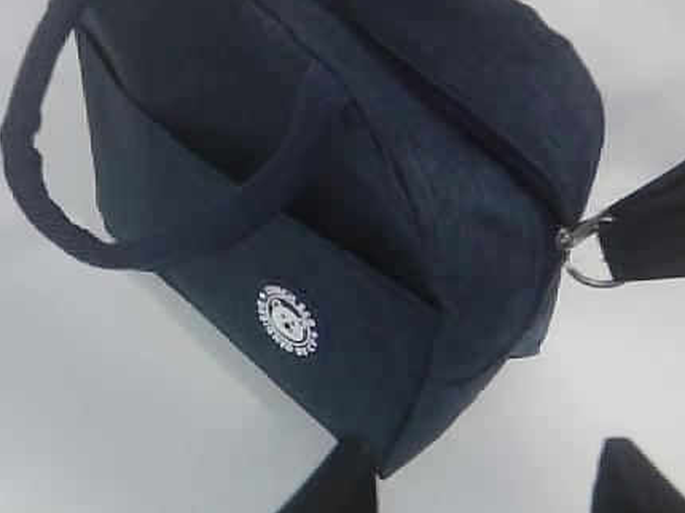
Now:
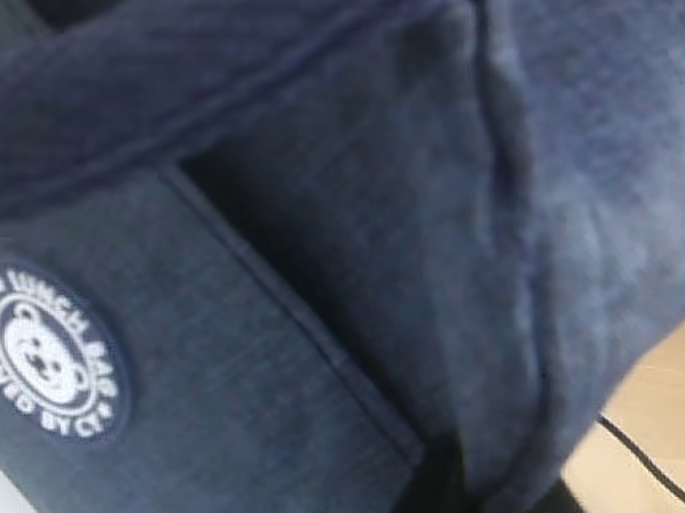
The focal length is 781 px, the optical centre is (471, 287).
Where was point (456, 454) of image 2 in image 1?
on the gripper
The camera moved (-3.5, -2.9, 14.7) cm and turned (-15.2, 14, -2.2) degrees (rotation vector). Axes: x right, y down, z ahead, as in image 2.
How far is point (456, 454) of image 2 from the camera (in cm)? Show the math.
Match in image 1: it moves with the camera, so can't triangulate
Depth by eye ~ 10.6 cm
